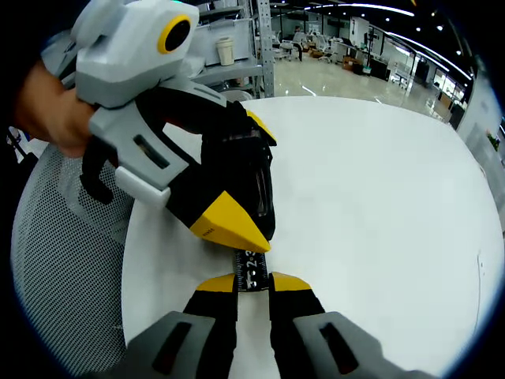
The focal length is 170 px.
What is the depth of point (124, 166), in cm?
6.1
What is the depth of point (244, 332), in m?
0.102
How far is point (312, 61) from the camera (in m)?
2.942
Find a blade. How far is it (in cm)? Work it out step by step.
Position in the image: (251, 269)
Edges: (236, 271), (266, 270)
Apparent size = √((266 − 236)² + (271 − 270)²) = 30 px
Actual size ≈ 2.2 cm
Depth = focal length × actual size ÷ apparent size = 170 × 2.2 ÷ 30 = 12.5 cm
